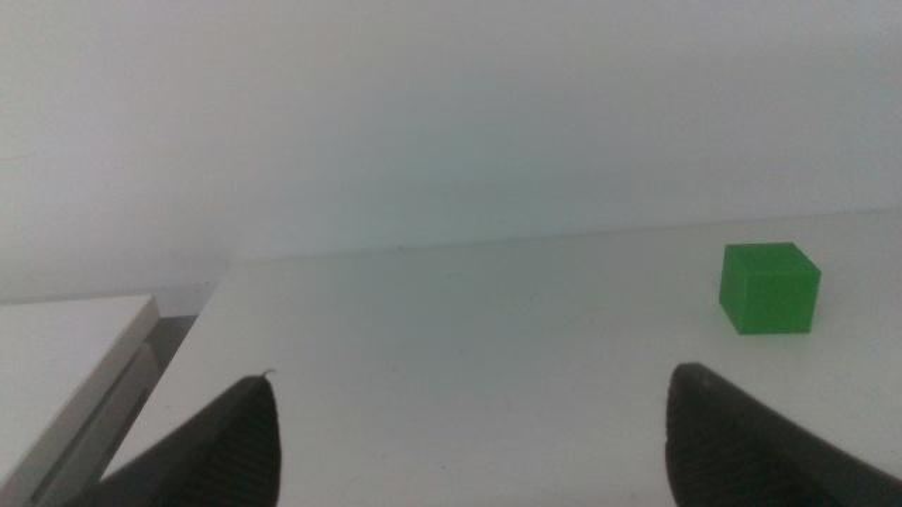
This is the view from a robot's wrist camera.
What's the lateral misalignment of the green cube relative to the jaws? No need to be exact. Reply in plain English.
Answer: I'd say 9 inches right.
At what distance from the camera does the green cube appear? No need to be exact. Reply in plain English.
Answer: About 18 inches from the camera.
